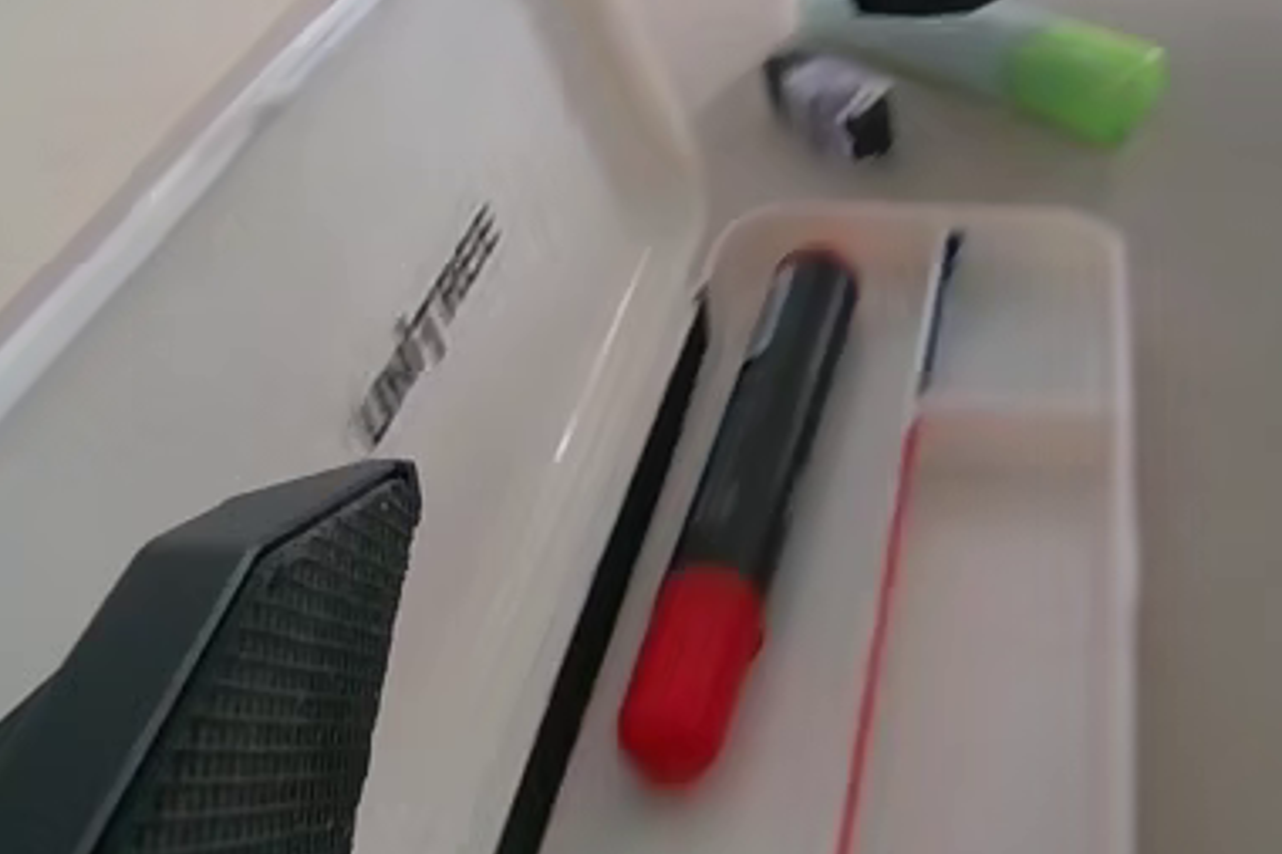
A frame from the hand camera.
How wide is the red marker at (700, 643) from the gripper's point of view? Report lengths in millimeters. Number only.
16
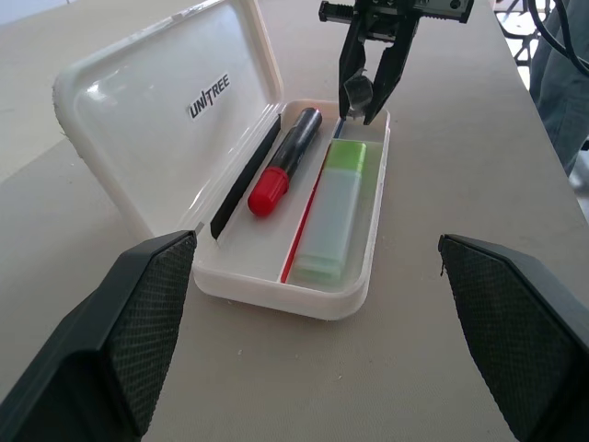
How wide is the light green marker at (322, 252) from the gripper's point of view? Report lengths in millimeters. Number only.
24
